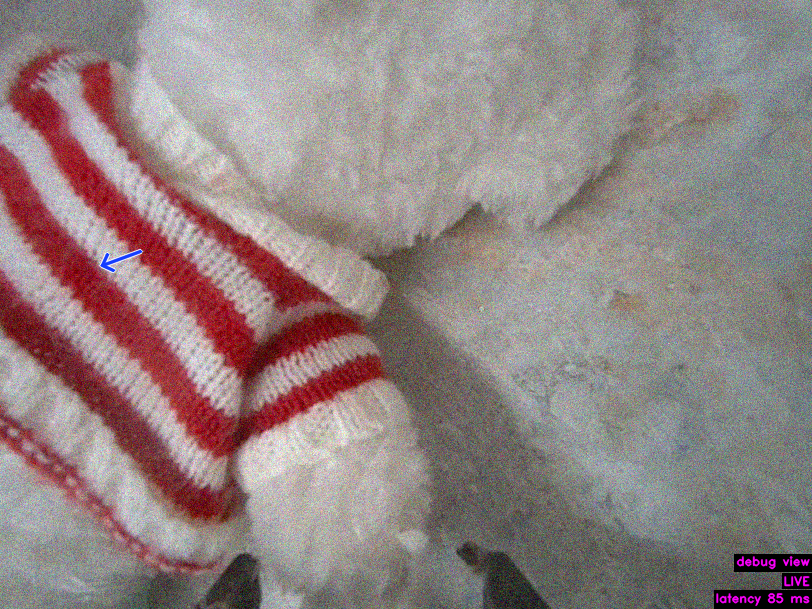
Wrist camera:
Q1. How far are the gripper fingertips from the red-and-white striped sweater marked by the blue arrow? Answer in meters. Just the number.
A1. 0.089

